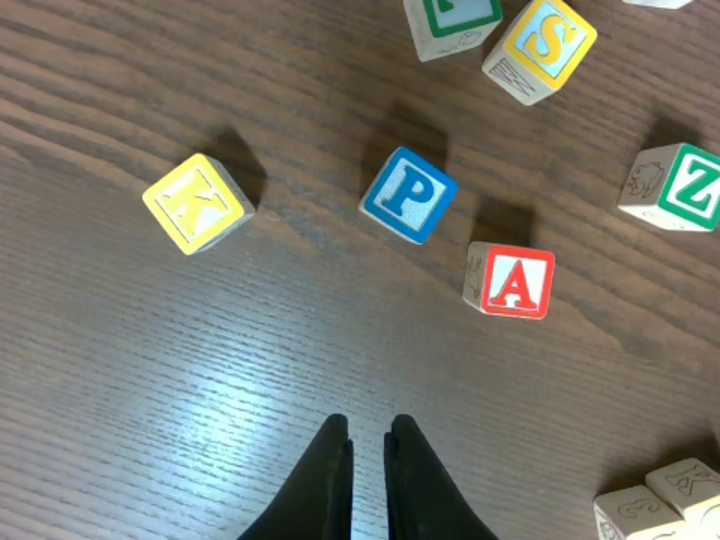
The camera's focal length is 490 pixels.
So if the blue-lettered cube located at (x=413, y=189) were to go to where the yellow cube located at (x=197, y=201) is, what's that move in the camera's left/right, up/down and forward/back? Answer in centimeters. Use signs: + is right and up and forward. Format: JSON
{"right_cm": -8.6, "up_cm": -0.6, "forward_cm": -0.6}

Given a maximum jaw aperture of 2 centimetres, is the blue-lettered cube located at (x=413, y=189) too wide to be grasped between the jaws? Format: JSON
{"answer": true}

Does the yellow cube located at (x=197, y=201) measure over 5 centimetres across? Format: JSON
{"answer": false}

